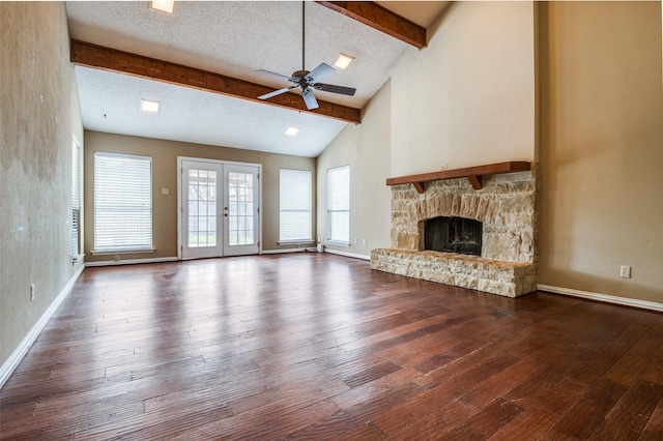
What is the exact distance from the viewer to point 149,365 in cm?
209

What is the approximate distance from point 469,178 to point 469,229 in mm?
835

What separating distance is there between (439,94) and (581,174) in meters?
2.25

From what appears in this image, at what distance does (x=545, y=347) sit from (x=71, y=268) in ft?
18.4

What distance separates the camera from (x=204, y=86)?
17.1 ft

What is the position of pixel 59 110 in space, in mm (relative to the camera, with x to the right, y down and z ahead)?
(-2980, -1209, 3574)

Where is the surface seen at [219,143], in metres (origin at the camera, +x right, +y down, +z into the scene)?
(-2.54, -1.74, 7.36)

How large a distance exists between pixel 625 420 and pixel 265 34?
17.3 ft

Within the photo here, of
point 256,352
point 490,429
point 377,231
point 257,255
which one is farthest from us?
point 257,255

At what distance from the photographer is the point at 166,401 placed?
1.69 m

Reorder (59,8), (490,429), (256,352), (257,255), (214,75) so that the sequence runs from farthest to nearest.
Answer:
1. (257,255)
2. (214,75)
3. (59,8)
4. (256,352)
5. (490,429)

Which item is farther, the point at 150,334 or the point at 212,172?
the point at 212,172

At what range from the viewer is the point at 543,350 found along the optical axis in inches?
90.7

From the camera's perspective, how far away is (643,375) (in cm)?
196

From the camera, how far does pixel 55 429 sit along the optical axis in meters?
1.46

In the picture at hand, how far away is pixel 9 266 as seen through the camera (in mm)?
2090

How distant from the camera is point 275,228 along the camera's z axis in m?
8.20

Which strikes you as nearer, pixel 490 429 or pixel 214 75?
pixel 490 429

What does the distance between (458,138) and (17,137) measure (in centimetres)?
476

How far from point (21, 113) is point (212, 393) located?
2336 millimetres

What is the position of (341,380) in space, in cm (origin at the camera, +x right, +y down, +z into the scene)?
(6, 93, 190)

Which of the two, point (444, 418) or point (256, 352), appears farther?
point (256, 352)

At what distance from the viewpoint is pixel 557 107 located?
3914mm
